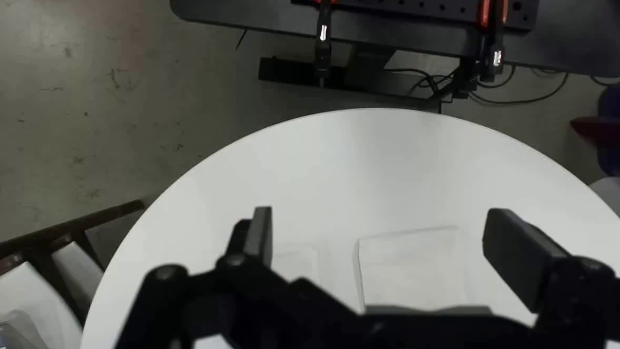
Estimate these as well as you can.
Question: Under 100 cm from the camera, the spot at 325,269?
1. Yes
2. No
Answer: 1. Yes

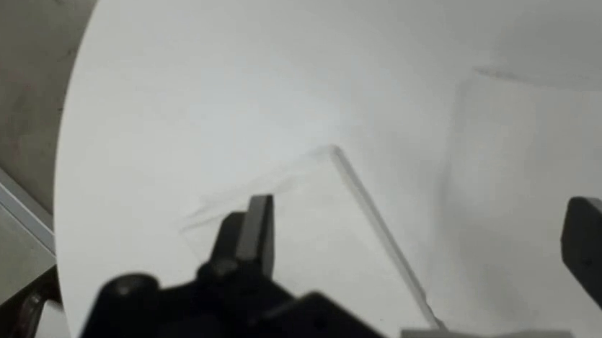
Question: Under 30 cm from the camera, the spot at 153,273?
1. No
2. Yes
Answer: 1. No

